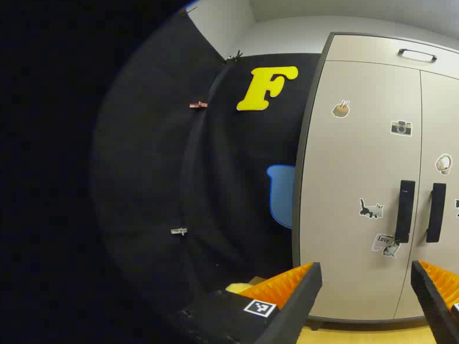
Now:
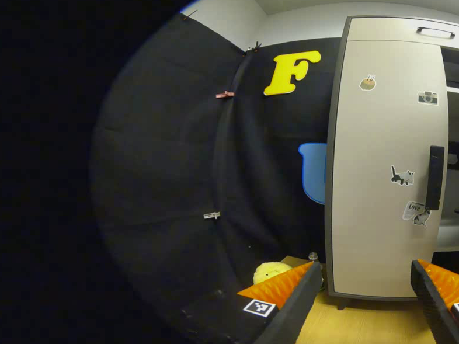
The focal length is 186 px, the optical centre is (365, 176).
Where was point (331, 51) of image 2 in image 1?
[309, 68]
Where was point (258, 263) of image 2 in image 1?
[227, 283]
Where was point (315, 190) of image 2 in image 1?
[282, 214]
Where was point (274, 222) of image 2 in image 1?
[241, 243]
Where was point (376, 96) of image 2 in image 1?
[349, 124]
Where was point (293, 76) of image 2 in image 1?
[267, 92]
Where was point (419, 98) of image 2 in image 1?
[392, 128]
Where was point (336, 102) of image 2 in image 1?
[307, 128]
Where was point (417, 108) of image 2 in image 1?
[390, 139]
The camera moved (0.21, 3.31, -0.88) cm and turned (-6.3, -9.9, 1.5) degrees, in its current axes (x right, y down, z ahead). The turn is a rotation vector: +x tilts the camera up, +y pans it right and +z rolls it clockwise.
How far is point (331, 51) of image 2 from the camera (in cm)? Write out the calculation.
Match in image 1: (309, 68)
Lens distortion: too large to triangulate
Depth ≈ 75.9 cm
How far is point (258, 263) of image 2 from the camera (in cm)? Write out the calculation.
Match in image 1: (227, 283)
Lens distortion: too large to triangulate
Depth ≈ 87.6 cm
